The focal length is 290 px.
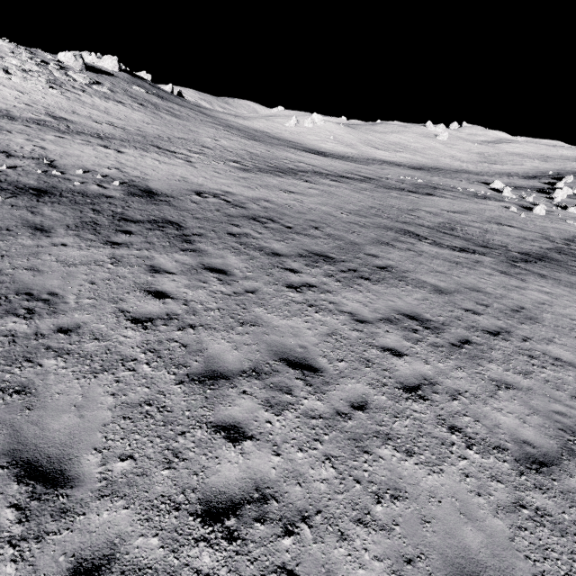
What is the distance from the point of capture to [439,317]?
845 centimetres

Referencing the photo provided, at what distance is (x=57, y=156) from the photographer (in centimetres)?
1678

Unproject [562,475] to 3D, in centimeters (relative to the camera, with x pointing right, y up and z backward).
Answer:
(452, -309, -475)

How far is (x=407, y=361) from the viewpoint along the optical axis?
21.5 feet

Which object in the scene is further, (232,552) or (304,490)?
(304,490)

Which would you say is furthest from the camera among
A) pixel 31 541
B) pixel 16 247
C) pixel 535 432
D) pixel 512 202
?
pixel 512 202

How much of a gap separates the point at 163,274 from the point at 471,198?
31.8 metres

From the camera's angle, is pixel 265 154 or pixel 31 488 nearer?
pixel 31 488

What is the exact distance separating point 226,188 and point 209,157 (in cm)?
966

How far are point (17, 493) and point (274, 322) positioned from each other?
4.83m

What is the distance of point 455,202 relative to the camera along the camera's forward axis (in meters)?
25.7

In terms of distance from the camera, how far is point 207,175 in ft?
63.4

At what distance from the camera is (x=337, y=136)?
227 ft

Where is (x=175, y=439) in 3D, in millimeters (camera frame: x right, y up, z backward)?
(-1641, -2221, -4219)

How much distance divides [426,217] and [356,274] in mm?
12069

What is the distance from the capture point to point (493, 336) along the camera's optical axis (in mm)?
8039

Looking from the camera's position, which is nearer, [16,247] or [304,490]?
[304,490]

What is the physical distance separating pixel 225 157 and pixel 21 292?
75.0ft

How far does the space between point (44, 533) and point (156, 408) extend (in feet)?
5.67

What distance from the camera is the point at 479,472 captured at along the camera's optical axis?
455cm

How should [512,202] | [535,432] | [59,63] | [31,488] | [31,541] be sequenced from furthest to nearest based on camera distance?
[59,63] > [512,202] > [535,432] > [31,488] > [31,541]

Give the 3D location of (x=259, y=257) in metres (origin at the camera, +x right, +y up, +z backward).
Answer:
(-0.97, 1.03, -9.88)

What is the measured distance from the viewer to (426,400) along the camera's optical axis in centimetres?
565
